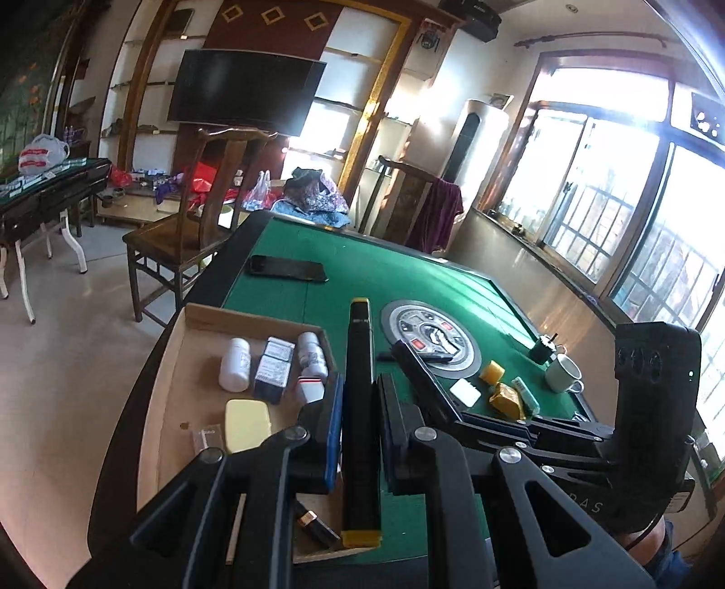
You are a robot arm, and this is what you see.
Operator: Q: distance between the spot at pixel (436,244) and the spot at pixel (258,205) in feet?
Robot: 4.2 feet
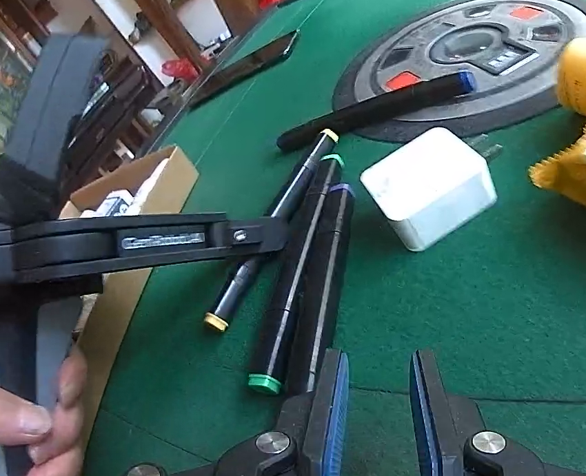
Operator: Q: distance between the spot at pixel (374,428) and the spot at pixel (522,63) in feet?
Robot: 0.8 feet
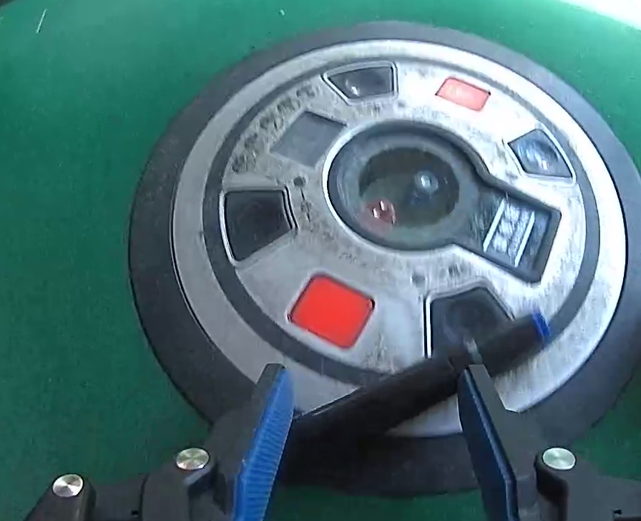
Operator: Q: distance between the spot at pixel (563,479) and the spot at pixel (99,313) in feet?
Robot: 0.5 feet
